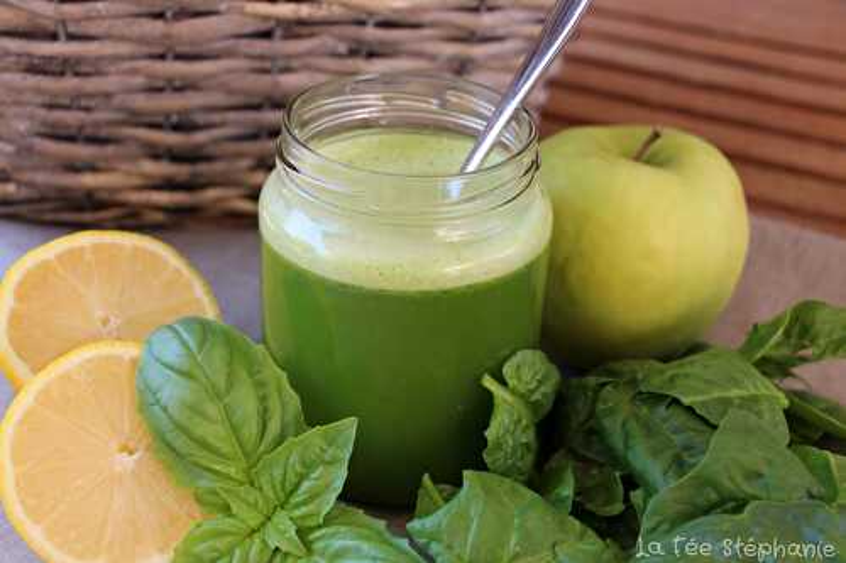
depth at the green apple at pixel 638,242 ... 498mm
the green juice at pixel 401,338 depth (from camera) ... 450mm
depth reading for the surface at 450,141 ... 492mm
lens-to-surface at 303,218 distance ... 453mm
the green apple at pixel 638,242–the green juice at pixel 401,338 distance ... 88mm
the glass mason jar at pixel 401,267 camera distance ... 441mm
